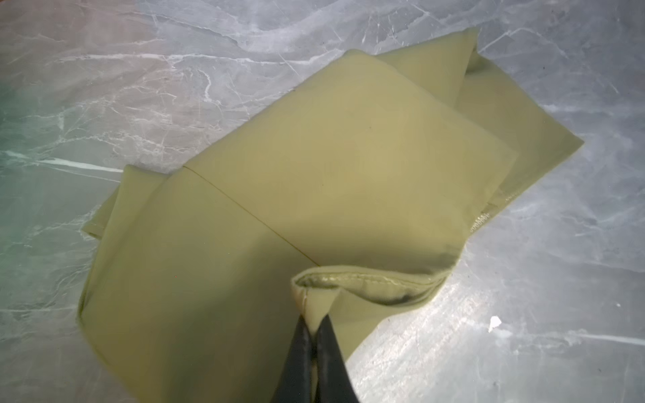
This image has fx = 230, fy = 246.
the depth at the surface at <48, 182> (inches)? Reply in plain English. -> 8.2 in.
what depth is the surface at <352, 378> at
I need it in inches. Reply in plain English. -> About 6.6 in from the camera.
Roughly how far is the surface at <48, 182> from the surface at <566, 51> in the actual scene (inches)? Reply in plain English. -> Roughly 21.8 in in a straight line.
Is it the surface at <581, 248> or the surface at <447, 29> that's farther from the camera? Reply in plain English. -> That would be the surface at <447, 29>.
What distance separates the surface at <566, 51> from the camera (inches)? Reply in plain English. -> Depth: 10.2 in.
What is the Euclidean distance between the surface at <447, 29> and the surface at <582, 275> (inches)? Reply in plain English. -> Somewhere around 10.5 in.
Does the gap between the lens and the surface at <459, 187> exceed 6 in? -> Yes
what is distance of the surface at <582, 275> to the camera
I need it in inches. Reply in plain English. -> I'd estimate 7.5 in.
